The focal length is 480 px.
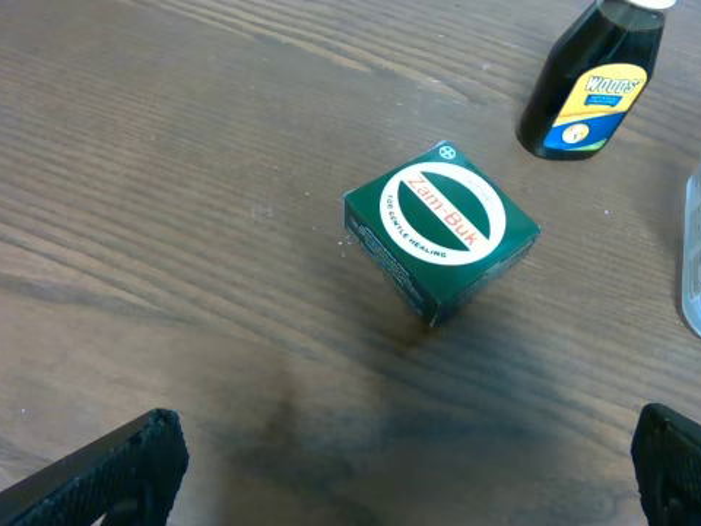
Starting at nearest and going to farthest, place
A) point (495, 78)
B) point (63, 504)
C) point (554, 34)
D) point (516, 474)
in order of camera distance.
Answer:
point (63, 504) < point (516, 474) < point (495, 78) < point (554, 34)

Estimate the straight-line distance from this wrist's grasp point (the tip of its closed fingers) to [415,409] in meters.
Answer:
0.098

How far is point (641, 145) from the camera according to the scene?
0.270 meters

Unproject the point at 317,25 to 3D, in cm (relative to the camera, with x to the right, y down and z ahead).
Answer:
(-2.1, -15.4, 31.1)

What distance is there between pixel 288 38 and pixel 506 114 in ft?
0.472

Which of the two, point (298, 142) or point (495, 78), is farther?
point (495, 78)

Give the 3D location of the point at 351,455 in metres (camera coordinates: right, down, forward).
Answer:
(0.001, 0.072, 0.179)

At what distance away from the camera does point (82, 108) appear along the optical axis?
264 mm

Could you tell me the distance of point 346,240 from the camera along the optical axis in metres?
0.227

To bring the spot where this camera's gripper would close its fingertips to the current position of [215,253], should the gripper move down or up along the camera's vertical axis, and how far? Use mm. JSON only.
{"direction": "up", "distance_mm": 38}

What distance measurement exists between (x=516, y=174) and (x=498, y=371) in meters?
0.114

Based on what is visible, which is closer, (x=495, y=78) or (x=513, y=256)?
(x=513, y=256)

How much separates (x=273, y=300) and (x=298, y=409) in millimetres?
49

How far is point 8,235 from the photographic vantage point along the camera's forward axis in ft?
0.731

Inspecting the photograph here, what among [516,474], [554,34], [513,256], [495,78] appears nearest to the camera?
[516,474]

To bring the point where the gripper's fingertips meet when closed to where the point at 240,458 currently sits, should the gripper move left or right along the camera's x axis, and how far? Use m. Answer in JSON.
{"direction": "left", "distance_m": 0.049}

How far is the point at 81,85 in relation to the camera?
273 millimetres

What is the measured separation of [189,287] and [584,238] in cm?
19.2

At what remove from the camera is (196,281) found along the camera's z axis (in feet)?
0.703

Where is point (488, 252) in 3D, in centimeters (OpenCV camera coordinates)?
(5.9, -0.5, 19.7)

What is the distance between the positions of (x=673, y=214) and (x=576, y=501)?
0.548 feet

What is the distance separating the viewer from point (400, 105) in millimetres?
276

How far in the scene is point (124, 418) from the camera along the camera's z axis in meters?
0.184

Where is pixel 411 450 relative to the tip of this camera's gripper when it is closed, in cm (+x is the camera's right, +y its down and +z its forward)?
(1.5, 3.8, 8.5)

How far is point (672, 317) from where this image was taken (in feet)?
0.696

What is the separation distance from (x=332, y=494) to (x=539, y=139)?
203 mm

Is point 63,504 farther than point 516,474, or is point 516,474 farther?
point 516,474
